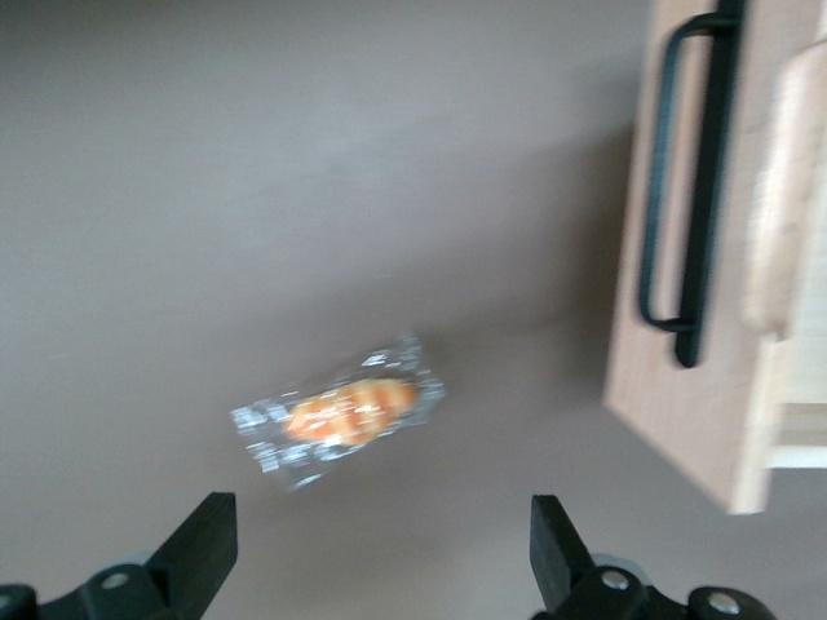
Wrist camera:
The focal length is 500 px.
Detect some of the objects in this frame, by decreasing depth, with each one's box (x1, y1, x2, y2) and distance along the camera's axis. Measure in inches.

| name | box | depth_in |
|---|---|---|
| plastic wrapped bread | [231, 336, 445, 488] | 20.7 |
| wooden cabinet | [606, 0, 827, 513] | 10.3 |

